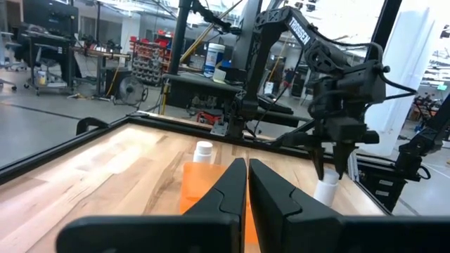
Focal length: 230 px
Q: Tell me which way, left or right, the TCP should go for the white cap located at x=204, y=150. Answer in JSON.
A: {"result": "left"}
Q: how far till the fingertips are even with the white cap located at x=204, y=150
Give it in millimeters. Roughly is fine. Answer in JSON.
A: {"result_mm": 354}
